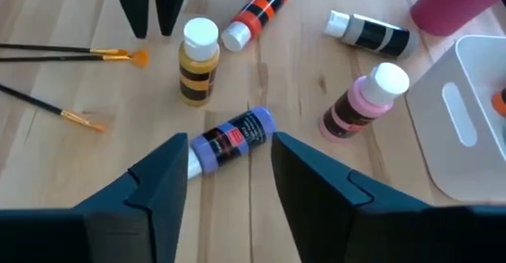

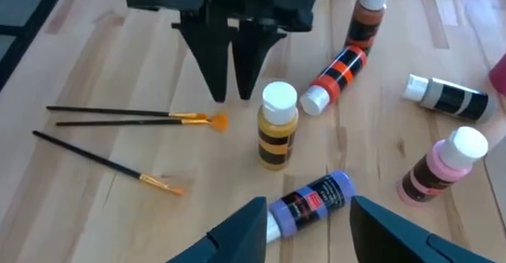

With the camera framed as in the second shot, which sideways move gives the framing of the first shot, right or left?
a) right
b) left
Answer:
a)
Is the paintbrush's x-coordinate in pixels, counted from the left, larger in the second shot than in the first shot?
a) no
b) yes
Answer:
b)
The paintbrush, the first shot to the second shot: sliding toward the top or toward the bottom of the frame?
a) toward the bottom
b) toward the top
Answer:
a)
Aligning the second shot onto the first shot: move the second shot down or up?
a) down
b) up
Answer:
b)
